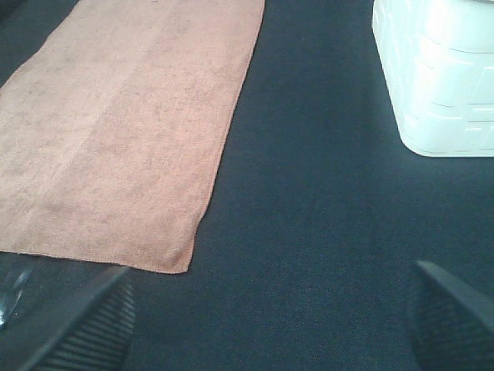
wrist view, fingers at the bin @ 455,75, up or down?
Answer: up
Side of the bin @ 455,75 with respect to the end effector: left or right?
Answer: right
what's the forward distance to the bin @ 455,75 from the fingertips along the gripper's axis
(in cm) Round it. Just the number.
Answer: 25
